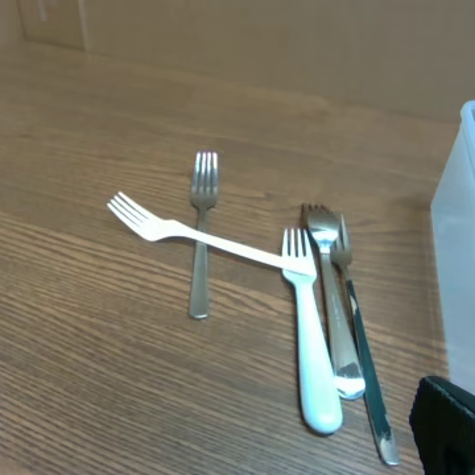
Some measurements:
| the white plastic fork near (155, 228) depth along approach from the fingertips | 0.248 m |
| side shift to align with the metal fork near (321, 222) | right: 0.096 m |
| the white plastic fork near (155, 228) left or right of hand | left |
| fingers to the metal fork near (321, 222) forward along the gripper's axis | 0.260 m |
